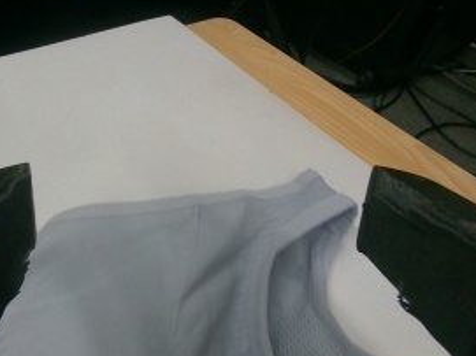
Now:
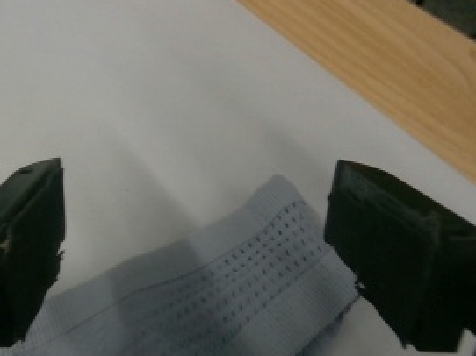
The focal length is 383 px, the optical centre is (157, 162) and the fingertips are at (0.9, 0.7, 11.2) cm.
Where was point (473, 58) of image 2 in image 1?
[418, 149]
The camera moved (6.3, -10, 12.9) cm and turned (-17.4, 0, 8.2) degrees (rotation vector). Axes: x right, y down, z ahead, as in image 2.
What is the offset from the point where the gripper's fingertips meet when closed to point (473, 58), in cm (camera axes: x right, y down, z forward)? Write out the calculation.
Match in image 1: (418, 149)
Lens distortion: small
Without the rotation = (418, 149) rotated by (17.4, 0, -8.2) degrees = (424, -13)
Disparity in y = -13 - 58 = -71 px
Pixels from centre = -13 - 162 = -175 px
Depth = (focal length * move down - pixels from centre * move ahead) / disparity = (383 * (-10) - (-175) * 12.9) / (-71) = (-3830 - (-2257.5)) / (-71) = -1572.5 / (-71) = 22.1 cm
Right of the camera ~ 18.4 cm
Down from the camera ~ -6.1 cm
From the fingertips = (right, down, depth) - fingertips = (18.4, -6.1, 22.1) - (0.9, 0.7, 11.2) = (17.5, -6.8, 10.9) cm
If I closed now, would that point be between the fingertips? no
